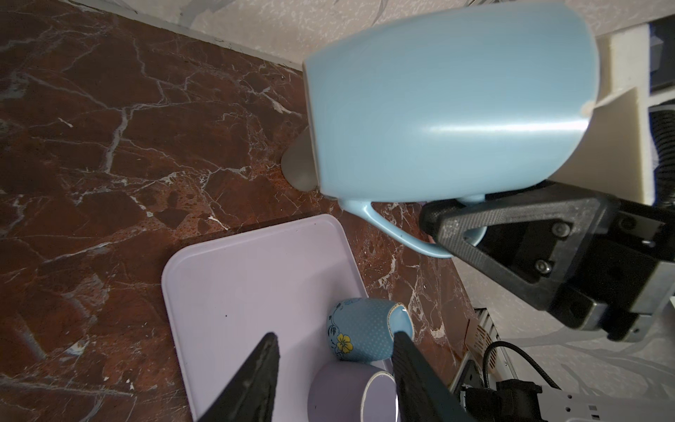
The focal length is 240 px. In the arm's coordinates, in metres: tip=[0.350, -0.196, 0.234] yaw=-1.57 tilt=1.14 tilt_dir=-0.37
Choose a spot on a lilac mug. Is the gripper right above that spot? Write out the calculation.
Lilac mug: pixel (347, 396)
Going straight down, the gripper lands at: (198, 357)
Error right in the picture ≈ 0.146 m
Error up in the picture ≈ -0.035 m
Picture right, in the arm's axes = (cos(yaw), sin(yaw)) = (cos(-1.57), sin(-1.57)) = (0.001, -1.000)
Picture up, in the arm's axes = (-sin(yaw), cos(yaw)) = (1.000, 0.001)
Move = error right × picture right + error up × picture up = 0.146 × (0.001, -1.000) + (-0.035) × (1.000, 0.001) = (-0.035, -0.146) m
Goal = tip + move = (0.350, -0.196) + (-0.035, -0.146) = (0.315, -0.342) m
Length of the move = √((-0.035)² + (-0.146)²) = 0.150 m
Lined up (within 0.02 m)? 0.150 ≥ 0.02, so no
